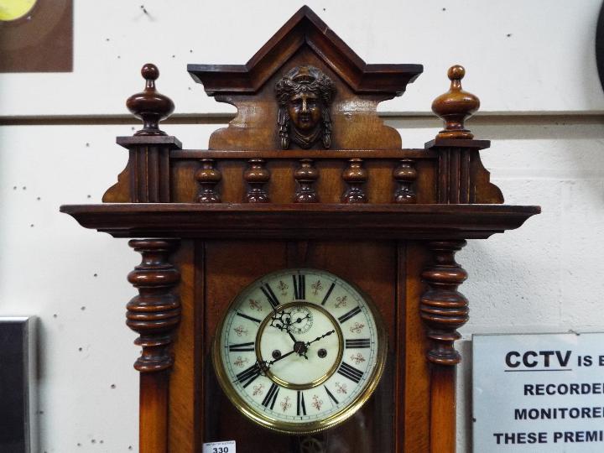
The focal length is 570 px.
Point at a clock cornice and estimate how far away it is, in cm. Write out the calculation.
Pixel: (289, 46)
Edges: (187, 66), (420, 65)
Size in pixels = sqrt((420 - 187)^2 + (66 - 65)^2) = 233 px
Real size ≈ 23.1 cm
Depth = focal length * real size / size in pixels = 570 * 23.1 / 233 = 56.5 cm
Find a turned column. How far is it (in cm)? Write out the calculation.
Pixel: (443, 337)
Edges: (443, 451), (445, 240)
Size in pixels = sqrt((445 - 443)^2 + (451 - 240)^2) = 211 px
Real size ≈ 20.5 cm
Depth = focal length * real size / size in pixels = 570 * 20.5 / 211 = 55.4 cm
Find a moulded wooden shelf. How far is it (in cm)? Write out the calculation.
Pixel: (299, 220)
Edges: (60, 210), (537, 213)
Size in pixels = sqrt((537 - 60)^2 + (213 - 210)^2) = 477 px
Real size ≈ 44.0 cm
Depth = focal length * real size / size in pixels = 570 * 44.0 / 477 = 52.6 cm
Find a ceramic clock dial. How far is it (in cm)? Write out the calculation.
Pixel: (300, 350)
Edges: (218, 375), (382, 326)
Size in pixels = sqrt((382 - 218)^2 + (375 - 326)^2) = 171 px
Real size ≈ 17.3 cm
Depth = focal length * real size / size in pixels = 570 * 17.3 / 171 = 57.7 cm
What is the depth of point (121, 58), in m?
0.772
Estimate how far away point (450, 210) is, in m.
0.518
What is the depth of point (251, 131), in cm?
57.3
